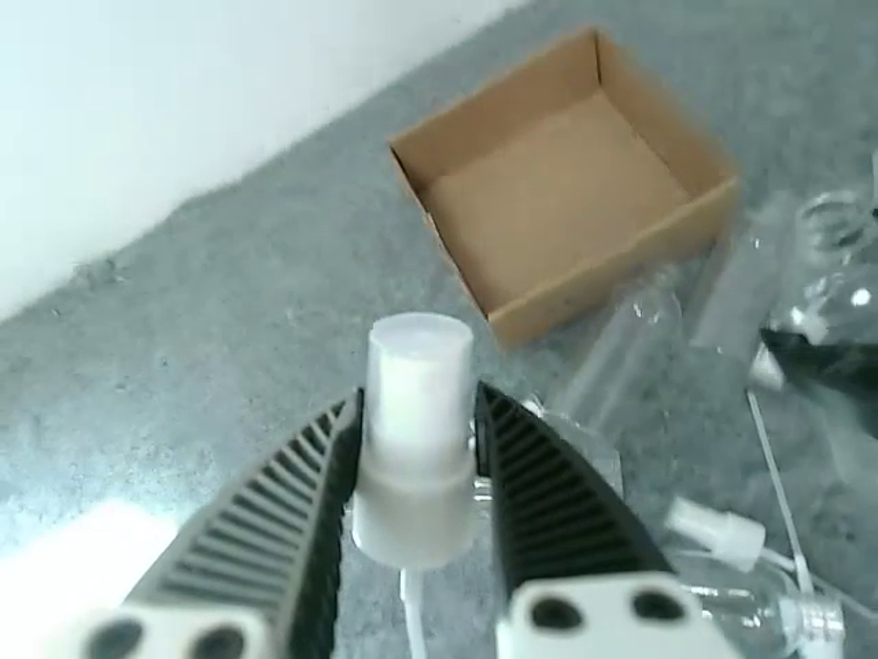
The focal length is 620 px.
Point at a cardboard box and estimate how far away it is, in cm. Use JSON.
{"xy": [563, 180], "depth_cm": 44.0}
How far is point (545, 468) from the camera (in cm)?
10.5
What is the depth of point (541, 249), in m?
0.422
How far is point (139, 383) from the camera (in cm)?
46.8
